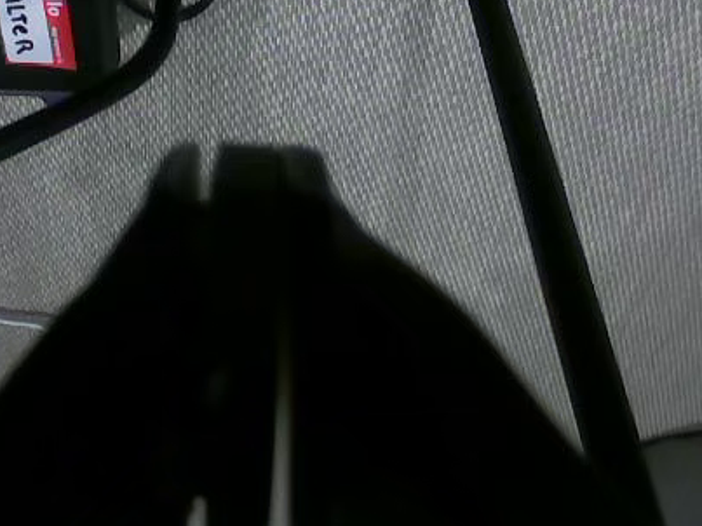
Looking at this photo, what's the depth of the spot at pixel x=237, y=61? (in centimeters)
76.2 cm

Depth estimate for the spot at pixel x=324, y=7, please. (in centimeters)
73.5 cm

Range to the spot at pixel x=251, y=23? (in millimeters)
739 mm

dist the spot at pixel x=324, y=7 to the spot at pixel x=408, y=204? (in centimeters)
22.0 cm

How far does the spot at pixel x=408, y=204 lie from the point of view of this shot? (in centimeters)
88.8 cm

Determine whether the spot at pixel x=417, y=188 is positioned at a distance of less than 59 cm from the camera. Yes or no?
No

